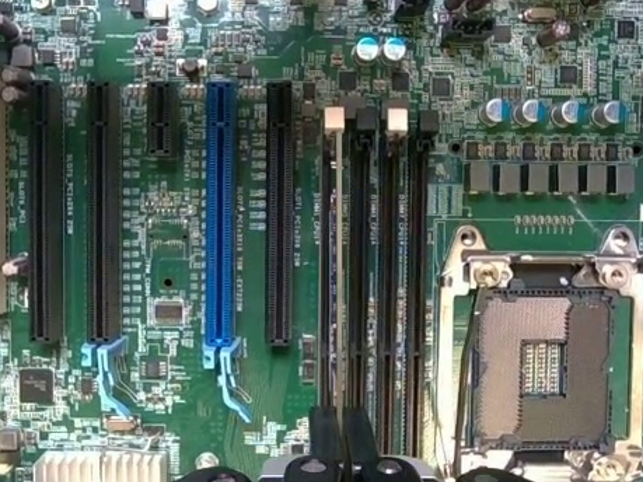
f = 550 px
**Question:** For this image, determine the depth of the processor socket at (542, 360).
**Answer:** Around 20.5 cm

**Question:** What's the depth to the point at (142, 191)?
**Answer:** Around 19.4 cm

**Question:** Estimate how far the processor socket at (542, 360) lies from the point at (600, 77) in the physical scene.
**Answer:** Around 10.5 cm

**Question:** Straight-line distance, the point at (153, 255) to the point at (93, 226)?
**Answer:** Around 2.3 cm

